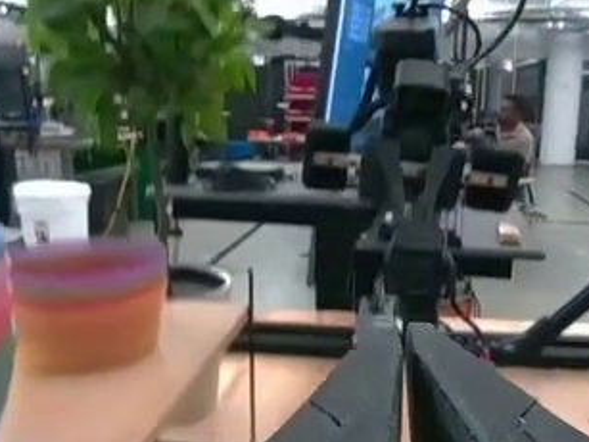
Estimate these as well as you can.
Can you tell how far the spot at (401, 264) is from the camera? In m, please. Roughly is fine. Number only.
0.75
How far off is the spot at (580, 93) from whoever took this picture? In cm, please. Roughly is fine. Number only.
541
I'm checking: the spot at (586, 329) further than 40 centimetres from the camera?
yep
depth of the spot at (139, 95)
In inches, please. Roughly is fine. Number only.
22
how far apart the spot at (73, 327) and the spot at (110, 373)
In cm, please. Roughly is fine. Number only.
4
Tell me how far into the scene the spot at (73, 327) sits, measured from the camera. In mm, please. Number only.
406
